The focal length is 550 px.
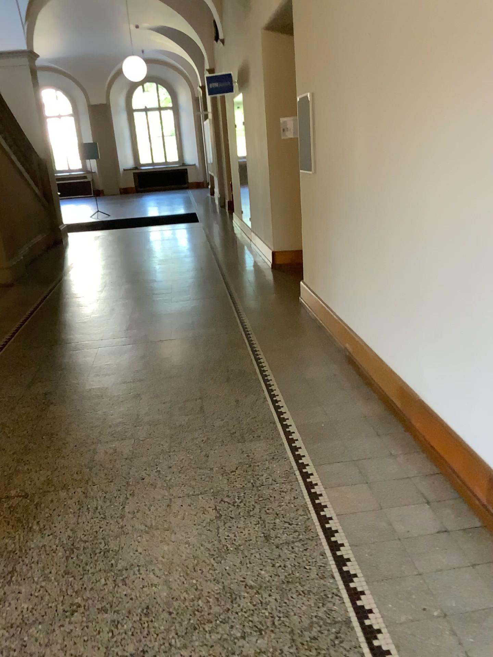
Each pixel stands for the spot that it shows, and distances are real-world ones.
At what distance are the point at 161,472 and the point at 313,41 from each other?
319 cm

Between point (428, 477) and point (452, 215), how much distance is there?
118cm

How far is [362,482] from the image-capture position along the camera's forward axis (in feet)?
8.20

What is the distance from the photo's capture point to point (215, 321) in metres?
4.97

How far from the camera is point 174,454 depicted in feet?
9.40

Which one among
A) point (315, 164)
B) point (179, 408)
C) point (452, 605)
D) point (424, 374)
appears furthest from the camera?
point (315, 164)

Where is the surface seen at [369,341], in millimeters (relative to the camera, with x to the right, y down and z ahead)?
(800, 129, 3518)

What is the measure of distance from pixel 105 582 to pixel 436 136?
7.30 ft

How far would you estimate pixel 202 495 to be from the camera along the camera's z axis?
98.7 inches

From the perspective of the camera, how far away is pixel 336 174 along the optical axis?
3.86m

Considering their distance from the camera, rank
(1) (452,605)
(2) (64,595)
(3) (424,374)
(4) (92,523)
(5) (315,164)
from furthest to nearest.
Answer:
(5) (315,164) > (3) (424,374) > (4) (92,523) > (2) (64,595) > (1) (452,605)

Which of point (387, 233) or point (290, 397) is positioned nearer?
point (387, 233)

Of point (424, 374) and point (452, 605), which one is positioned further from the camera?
point (424, 374)

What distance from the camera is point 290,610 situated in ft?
6.03

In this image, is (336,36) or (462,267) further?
(336,36)

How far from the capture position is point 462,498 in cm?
232

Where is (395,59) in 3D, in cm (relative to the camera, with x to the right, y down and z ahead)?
(72, -126, 262)

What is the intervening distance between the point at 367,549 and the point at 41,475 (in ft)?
5.41

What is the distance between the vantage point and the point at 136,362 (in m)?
4.15

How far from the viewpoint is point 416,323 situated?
2754 mm

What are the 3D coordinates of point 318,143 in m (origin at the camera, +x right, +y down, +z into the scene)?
(0.56, -1.36, 4.20)

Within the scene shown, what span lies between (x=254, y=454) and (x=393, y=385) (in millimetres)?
888

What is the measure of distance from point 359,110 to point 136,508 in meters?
2.48
